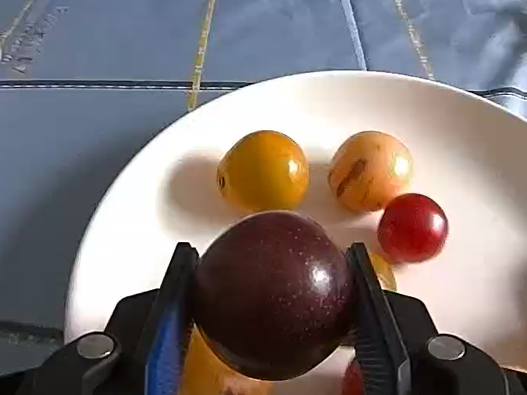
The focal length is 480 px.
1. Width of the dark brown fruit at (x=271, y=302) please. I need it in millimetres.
34
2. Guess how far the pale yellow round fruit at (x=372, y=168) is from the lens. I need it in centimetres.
20.7
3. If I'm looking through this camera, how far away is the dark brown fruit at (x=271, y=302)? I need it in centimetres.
9.0
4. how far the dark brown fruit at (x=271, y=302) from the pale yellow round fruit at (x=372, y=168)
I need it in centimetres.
12.6
